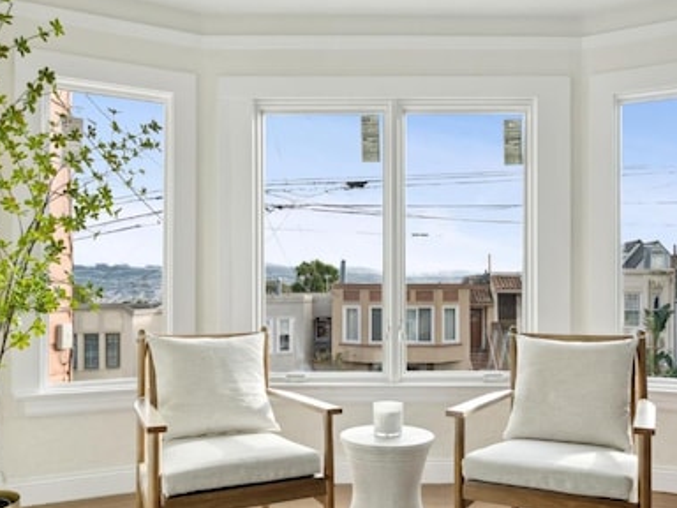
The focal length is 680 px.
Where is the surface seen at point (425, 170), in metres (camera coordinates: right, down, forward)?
(0.49, -0.46, 3.77)

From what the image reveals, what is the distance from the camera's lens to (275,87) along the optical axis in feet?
12.2

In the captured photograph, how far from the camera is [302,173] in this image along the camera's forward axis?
12.5 ft

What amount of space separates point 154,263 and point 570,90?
2433mm

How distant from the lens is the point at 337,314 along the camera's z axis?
3770 mm

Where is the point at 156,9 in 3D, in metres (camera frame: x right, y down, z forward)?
(-0.95, -1.28, 3.67)

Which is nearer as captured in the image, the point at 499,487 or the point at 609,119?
the point at 499,487

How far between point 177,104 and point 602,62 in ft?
7.54

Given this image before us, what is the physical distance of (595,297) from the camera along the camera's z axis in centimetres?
358

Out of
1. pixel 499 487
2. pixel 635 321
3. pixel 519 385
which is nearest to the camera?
pixel 499 487

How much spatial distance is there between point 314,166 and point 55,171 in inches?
62.8

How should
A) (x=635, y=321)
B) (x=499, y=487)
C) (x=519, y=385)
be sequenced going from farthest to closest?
(x=635, y=321)
(x=519, y=385)
(x=499, y=487)

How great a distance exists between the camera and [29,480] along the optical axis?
3.35 metres

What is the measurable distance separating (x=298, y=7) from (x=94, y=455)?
2.57 m

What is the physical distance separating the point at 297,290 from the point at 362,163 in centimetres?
79

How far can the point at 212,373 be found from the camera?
9.55 ft

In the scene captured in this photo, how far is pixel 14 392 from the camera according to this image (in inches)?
131

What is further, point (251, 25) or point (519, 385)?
point (251, 25)

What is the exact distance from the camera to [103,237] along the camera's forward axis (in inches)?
141

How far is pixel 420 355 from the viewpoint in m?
3.75

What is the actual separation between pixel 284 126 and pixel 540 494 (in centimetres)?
237

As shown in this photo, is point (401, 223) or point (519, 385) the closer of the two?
point (519, 385)

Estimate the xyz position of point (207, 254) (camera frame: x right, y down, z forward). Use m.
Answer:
(-0.71, 0.01, 3.70)
